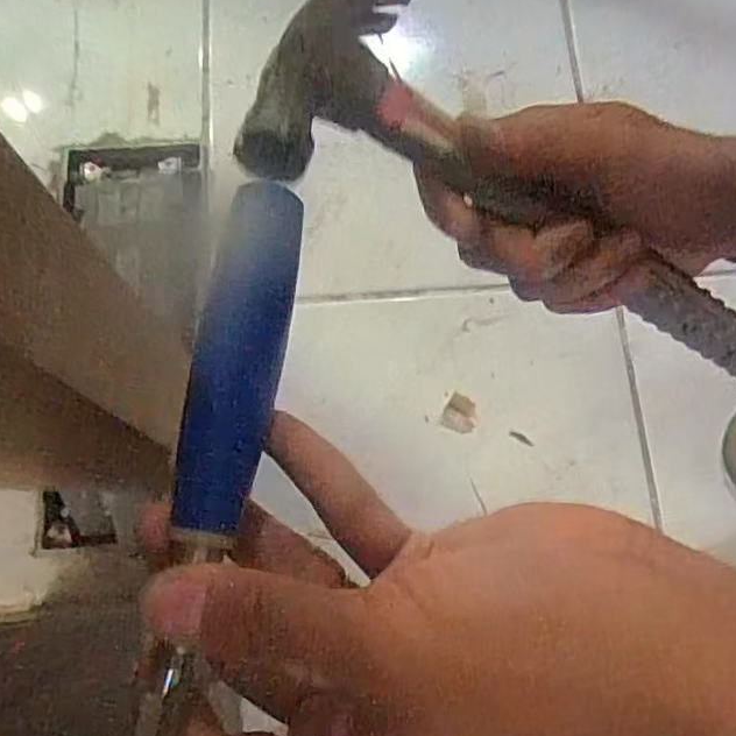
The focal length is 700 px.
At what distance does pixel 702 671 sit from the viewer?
14.6 cm

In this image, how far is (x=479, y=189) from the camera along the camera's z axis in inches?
10.42

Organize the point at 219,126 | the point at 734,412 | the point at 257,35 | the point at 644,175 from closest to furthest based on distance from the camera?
the point at 644,175 < the point at 734,412 < the point at 219,126 < the point at 257,35

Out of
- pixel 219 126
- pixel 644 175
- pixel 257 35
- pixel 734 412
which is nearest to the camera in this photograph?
pixel 644 175

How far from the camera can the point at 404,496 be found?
47.3 cm

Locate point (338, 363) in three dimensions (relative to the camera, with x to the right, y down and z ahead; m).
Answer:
(-0.021, -0.003, 0.503)

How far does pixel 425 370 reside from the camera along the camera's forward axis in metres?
0.492

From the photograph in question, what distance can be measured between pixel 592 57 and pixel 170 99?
0.338m

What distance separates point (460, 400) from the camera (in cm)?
48.4

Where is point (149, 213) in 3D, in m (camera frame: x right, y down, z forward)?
(-0.166, -0.117, 0.533)

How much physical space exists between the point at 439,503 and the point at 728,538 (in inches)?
7.47

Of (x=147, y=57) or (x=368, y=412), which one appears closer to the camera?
(x=368, y=412)

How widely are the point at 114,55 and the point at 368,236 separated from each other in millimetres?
256

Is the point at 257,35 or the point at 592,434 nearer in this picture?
the point at 592,434

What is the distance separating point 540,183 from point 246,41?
0.455m

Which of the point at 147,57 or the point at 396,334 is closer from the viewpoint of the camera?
the point at 396,334

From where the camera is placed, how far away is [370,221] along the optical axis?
50.7 cm

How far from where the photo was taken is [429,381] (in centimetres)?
49.1

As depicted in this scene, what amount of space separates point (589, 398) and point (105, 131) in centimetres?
42.2

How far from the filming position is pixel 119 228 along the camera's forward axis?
20.82 inches

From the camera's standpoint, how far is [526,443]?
1.560 feet

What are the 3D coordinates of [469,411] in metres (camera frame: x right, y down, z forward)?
(0.071, 0.030, 0.483)

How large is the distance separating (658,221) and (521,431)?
22.9 cm
